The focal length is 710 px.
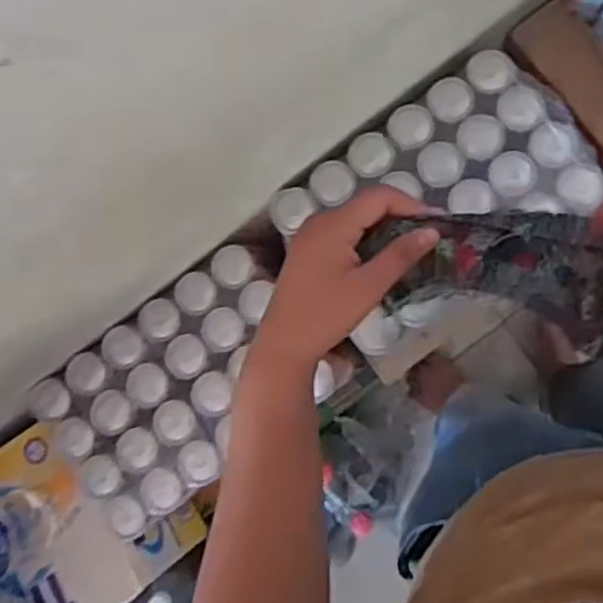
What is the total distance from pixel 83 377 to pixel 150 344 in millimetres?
106

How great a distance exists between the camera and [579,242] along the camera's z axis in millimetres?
442

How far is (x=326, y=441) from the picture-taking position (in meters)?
1.128

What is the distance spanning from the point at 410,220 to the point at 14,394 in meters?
0.662

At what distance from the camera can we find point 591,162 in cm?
78.4

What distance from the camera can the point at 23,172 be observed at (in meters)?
0.481

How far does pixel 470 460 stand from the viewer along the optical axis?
61.4 cm

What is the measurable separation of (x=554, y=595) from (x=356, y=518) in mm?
835

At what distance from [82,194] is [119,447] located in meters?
0.469

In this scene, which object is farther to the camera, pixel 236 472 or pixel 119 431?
pixel 119 431

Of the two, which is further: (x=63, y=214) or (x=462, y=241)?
(x=63, y=214)

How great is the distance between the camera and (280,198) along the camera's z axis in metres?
0.863

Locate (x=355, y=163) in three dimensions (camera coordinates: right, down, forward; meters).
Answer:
(0.065, -0.169, 0.845)

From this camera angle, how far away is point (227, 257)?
918 mm

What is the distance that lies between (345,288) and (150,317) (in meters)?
0.533

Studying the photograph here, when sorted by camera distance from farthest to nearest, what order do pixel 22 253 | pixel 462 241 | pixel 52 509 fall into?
pixel 52 509, pixel 22 253, pixel 462 241

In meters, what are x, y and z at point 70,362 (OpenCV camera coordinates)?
(-0.287, 0.069, 0.962)

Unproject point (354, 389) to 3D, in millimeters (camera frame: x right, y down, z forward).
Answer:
(92, 140, 1226)

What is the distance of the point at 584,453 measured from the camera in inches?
19.33

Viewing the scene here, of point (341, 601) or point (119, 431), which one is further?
point (341, 601)

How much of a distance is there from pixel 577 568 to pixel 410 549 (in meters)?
0.258

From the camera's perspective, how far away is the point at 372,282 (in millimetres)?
454

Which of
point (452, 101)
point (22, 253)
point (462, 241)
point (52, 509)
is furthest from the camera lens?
point (52, 509)
